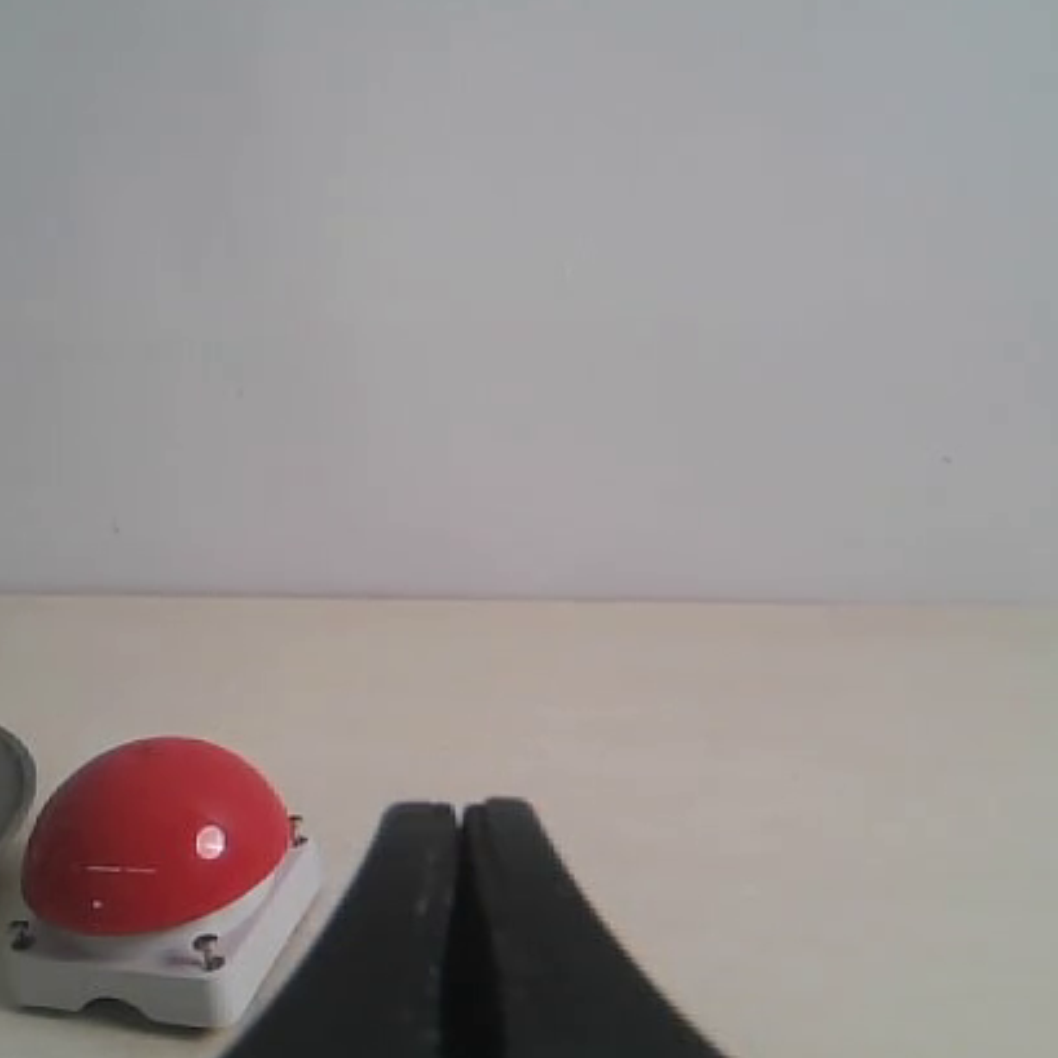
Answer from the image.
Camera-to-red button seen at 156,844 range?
About 420 millimetres from the camera.
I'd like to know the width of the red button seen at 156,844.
It measures about 102 millimetres.
